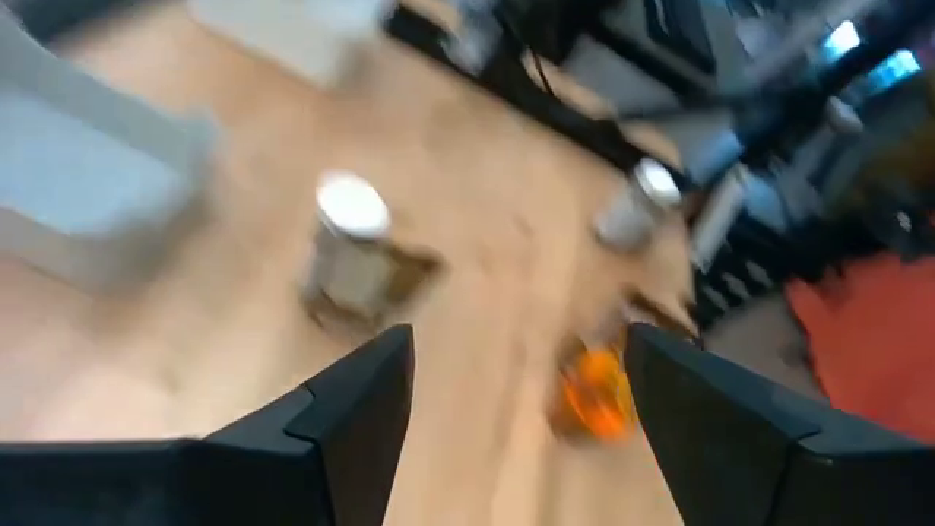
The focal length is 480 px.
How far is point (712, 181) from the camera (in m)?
0.699
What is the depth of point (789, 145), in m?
0.635
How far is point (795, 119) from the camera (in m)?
0.609
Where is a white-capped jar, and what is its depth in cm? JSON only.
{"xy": [640, 206], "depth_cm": 55.0}
